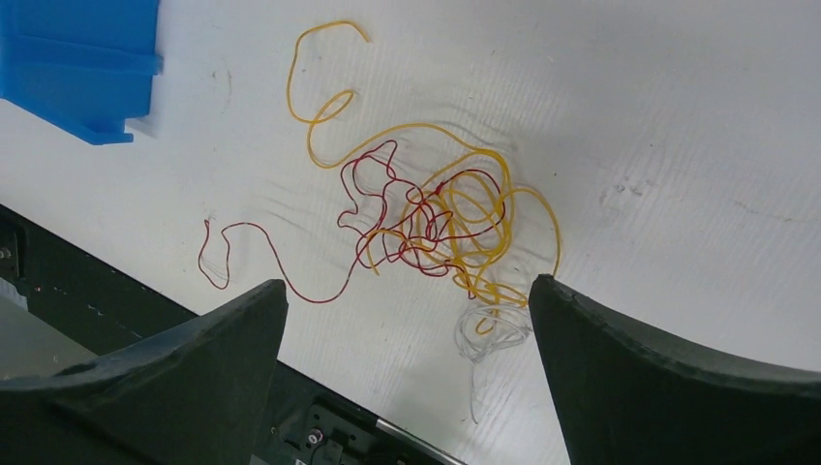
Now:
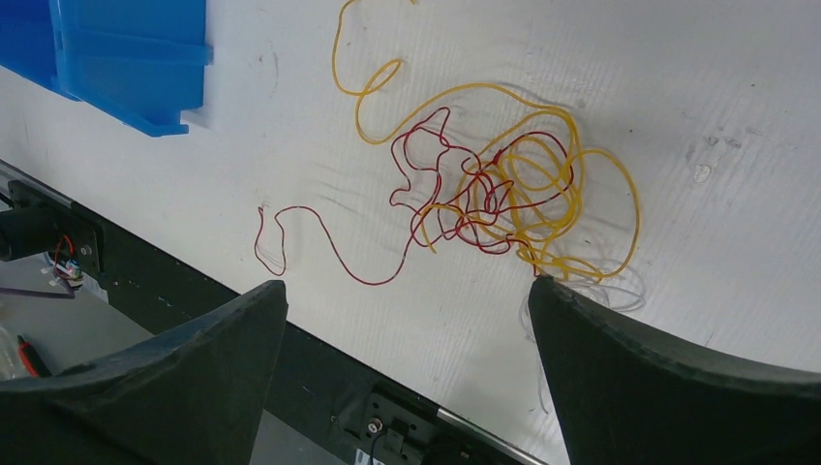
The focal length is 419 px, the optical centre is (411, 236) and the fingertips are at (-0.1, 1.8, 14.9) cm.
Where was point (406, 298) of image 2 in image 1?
[349, 315]
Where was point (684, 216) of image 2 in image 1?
[596, 251]
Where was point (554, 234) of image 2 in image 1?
[488, 261]
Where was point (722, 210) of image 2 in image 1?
[627, 247]
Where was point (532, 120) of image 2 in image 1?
[471, 158]
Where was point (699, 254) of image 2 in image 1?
[608, 283]
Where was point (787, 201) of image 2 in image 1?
[675, 242]
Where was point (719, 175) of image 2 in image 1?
[625, 218]
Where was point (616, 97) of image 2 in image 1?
[543, 143]
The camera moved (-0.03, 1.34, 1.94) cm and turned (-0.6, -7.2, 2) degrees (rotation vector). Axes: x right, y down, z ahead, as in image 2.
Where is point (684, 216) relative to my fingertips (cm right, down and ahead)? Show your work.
In image 1: (596, 251)
Lens distortion: small
Without the rotation = (596, 251) rotated by (0.6, 7.2, -2) degrees = (663, 240)
Shift in y = 240 - 216 = 24 px
Pixels from centre = 240 - 236 = 4 px
Depth = (focal length * move down - pixels from centre * move ahead) / shift = (419 * 1.34 - 4 * 1.94) / 24 = (561.46 - 7.76) / 24 = 553.7 / 24 = 23.1 cm
Right of the camera = (x - centre x) * depth / focal length = (684 - 411) * 23.1 / 419 = 15.1 cm
Down from the camera = (y - centre y) * depth / focal length = (216 - 236) * 23.1 / 419 = -1.1 cm
Offset = (right, down, depth) - fingertips = (15.1, -1.1, 23.1) - (-0.1, 1.8, 14.9) = (15.2, -2.9, 8.2) cm
Would the fingertips close on that exact spot? no
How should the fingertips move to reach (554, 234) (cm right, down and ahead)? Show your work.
In image 1: (488, 261)
Lens distortion: small
Without the rotation = (488, 261) rotated by (0.6, 7.2, -2) degrees = (545, 254)
Shift in y = 254 - 234 = 20 px
Pixels from centre = 254 - 236 = 18 px
Depth = (focal length * move down - pixels from centre * move ahead) / shift = (419 * 1.34 - 18 * 1.94) / 20 = (561.46 - 34.92) / 20 = 526.54 / 20 = 26.3 cm
Right of the camera = (x - centre x) * depth / focal length = (554 - 411) * 26.3 / 419 = 9.0 cm
Down from the camera = (y - centre y) * depth / focal length = (234 - 236) * 26.3 / 419 = -0.1 cm
Offset = (right, down, depth) - fingertips = (9.0, -0.1, 26.3) - (-0.1, 1.8, 14.9) = (9.1, -1.9, 11.4) cm
Would the fingertips close on that exact spot? no
